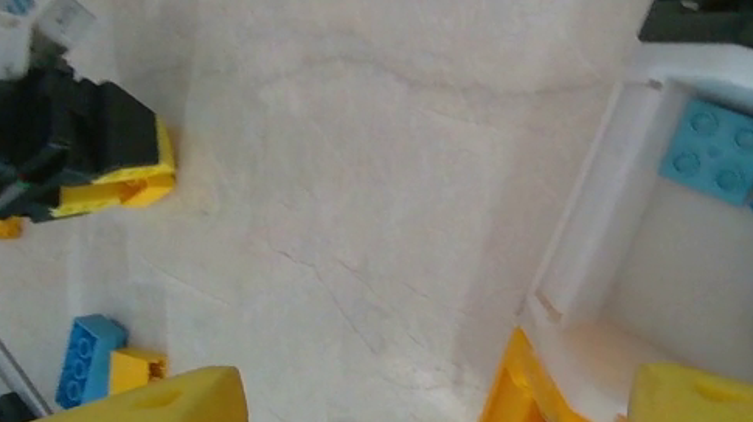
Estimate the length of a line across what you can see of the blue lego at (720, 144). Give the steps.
True size ≈ 3.1 cm
Edges: (702, 191), (733, 112)
Apparent size = sqrt((733 - 702)^2 + (191 - 112)^2) = 85 px
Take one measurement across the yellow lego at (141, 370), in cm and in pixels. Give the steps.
True size ≈ 3.7 cm
Edges: (111, 370), (166, 370)
Apparent size = 166 - 111 = 55 px
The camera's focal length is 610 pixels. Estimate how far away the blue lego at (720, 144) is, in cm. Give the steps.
Distance = focal length * true size / apparent size = 610 * 3.1 / 85 = 22.2 cm
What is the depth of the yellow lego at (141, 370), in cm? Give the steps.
Distance = focal length * true size / apparent size = 610 * 3.7 / 55 = 41.0 cm
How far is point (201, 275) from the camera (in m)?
0.390
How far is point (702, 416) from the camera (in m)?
0.071
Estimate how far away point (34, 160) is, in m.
0.312
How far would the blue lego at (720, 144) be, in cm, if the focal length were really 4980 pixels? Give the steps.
Distance = focal length * true size / apparent size = 4980 * 3.1 / 85 = 181.6 cm
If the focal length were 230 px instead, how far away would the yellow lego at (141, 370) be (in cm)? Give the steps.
Distance = focal length * true size / apparent size = 230 * 3.7 / 55 = 15.5 cm
